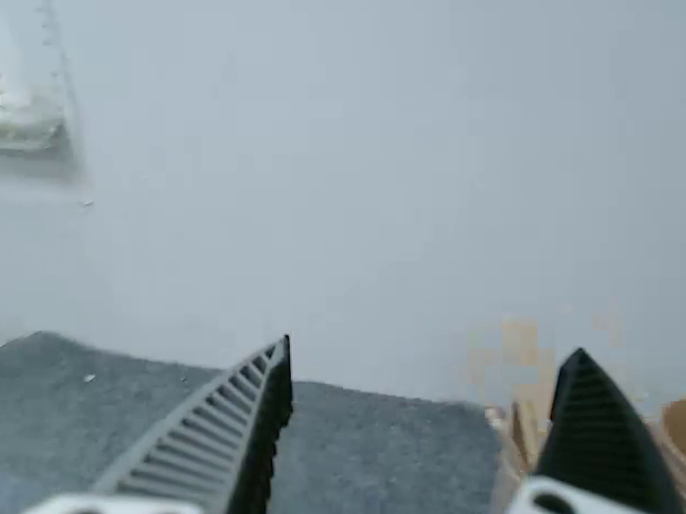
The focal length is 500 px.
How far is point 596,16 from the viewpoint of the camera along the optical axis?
34.0cm

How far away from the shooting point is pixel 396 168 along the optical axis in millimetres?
420

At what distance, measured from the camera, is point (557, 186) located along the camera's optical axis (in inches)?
16.01

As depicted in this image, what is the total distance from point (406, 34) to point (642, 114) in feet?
0.59

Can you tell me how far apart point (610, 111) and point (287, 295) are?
32.3 cm

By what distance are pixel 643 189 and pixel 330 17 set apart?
27.4 centimetres

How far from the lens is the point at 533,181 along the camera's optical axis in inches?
16.03

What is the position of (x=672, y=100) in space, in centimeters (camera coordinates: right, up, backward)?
(23.4, 11.2, -36.1)

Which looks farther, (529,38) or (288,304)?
(288,304)

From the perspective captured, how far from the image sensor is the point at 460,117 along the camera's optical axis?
1.277 feet

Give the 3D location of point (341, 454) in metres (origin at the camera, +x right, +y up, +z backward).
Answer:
(-0.002, -0.173, -0.443)

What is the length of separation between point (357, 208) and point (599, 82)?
20.4 centimetres

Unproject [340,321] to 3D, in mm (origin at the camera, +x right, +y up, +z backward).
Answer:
(-3, -67, -524)

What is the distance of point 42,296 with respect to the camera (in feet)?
1.87

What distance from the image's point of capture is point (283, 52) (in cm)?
38.8

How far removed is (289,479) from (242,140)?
0.935 feet

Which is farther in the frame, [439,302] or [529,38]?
[439,302]

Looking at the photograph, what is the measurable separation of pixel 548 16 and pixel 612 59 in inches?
2.17

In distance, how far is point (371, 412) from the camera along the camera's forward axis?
491 millimetres

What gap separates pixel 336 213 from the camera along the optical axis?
45.0 centimetres
